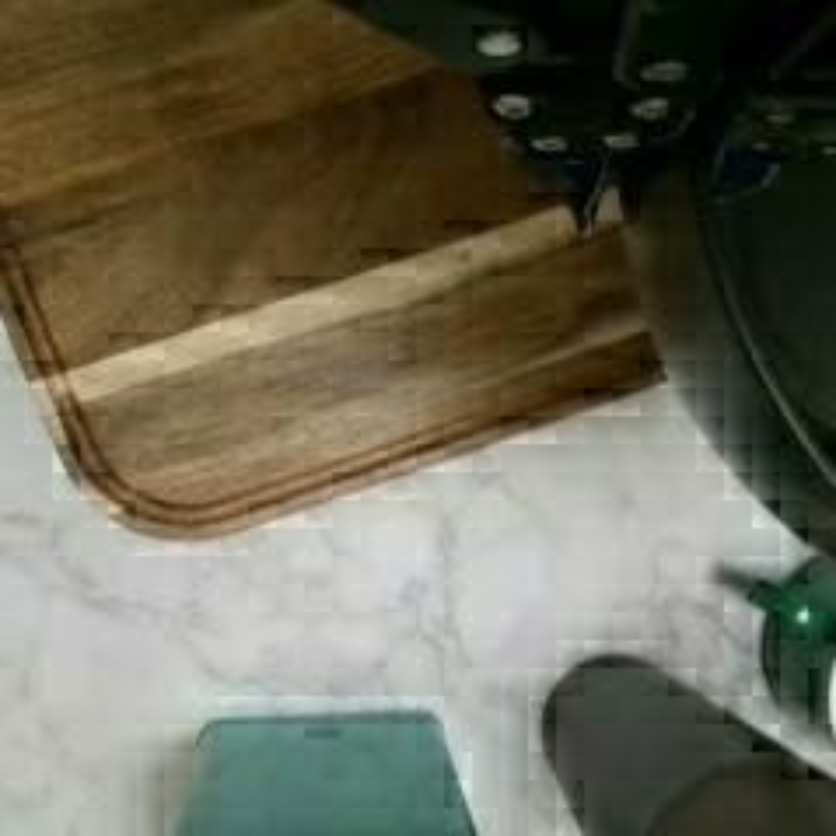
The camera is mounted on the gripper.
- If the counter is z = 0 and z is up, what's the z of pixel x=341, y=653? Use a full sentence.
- Relative to the counter, the height of pixel x=341, y=653 is 0.000 m.
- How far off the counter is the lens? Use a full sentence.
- The camera is 0.481 m above the counter.
